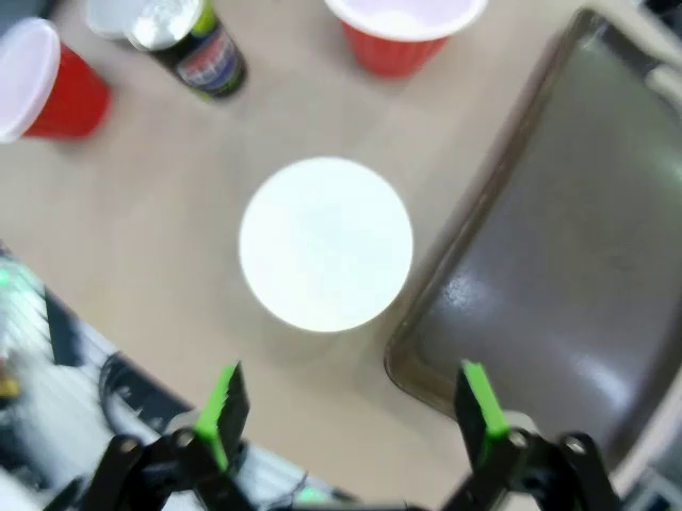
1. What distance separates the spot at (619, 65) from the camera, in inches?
about 10.6 inches
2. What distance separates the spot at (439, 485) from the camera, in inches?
about 12.5 inches
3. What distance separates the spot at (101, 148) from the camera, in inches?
about 11.8 inches
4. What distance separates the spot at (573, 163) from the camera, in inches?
about 11.1 inches
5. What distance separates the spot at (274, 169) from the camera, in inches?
about 11.6 inches
